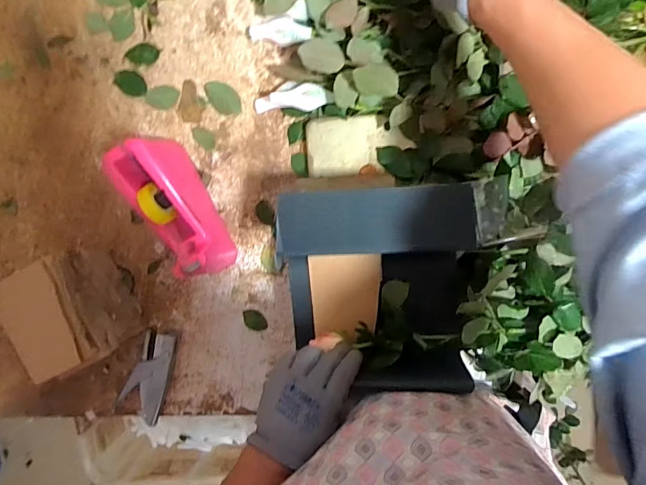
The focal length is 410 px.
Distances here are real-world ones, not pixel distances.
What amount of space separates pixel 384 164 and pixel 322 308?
0.696ft

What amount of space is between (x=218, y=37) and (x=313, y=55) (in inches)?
6.74

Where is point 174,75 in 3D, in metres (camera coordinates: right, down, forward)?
(-0.213, -0.239, 0.585)

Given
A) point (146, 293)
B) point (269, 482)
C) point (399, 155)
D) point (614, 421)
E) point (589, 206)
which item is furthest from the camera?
point (146, 293)

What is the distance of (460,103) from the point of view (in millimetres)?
523

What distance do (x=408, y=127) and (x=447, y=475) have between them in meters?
0.419

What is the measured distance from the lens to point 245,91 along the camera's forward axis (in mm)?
584

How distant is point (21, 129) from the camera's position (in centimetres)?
60.7

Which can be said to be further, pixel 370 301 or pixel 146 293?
pixel 146 293

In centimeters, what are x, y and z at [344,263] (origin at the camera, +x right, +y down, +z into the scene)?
(2.8, 2.7, 53.3)

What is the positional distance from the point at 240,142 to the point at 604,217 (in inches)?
18.43

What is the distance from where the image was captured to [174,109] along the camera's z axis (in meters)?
0.587

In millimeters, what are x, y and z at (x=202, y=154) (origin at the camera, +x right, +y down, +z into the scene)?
(-176, -129, 598)

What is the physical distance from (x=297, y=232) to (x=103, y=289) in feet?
1.032

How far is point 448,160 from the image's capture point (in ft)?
1.745

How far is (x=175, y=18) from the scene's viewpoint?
0.577 metres

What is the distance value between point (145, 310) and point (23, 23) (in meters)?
0.443

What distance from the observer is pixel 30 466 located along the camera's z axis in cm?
156.7

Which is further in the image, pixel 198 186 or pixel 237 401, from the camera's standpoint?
pixel 237 401

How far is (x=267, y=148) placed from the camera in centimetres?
59.3

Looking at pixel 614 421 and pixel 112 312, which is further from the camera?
pixel 112 312

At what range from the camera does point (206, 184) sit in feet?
1.968

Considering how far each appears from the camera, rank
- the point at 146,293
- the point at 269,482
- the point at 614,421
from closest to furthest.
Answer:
the point at 614,421 < the point at 269,482 < the point at 146,293
